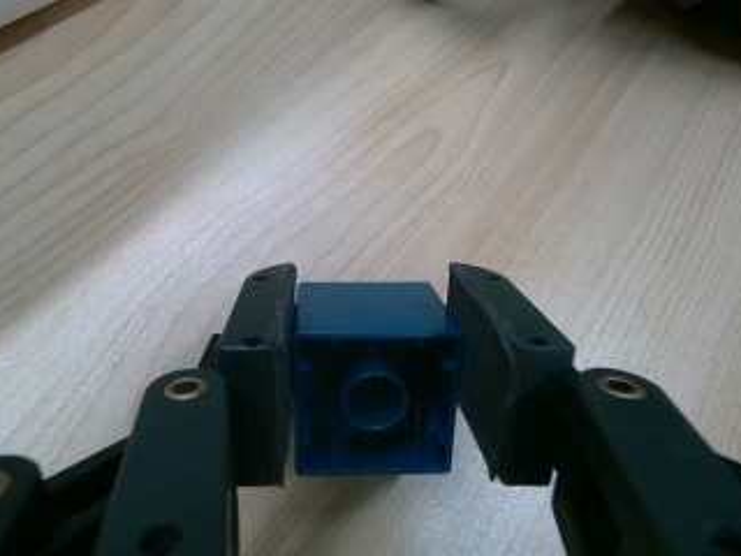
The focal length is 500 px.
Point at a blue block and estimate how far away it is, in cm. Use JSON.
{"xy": [378, 337], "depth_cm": 8.2}
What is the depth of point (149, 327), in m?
0.123
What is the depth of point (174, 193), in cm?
14.2
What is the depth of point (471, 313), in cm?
8.5
